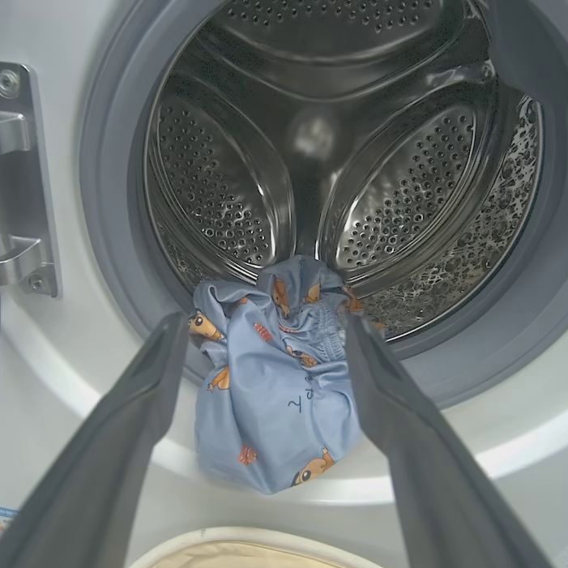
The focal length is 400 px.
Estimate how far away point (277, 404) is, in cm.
29.6
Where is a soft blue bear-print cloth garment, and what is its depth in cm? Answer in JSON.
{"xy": [276, 412], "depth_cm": 29.4}
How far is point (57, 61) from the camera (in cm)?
19.9
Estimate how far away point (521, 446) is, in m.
0.33
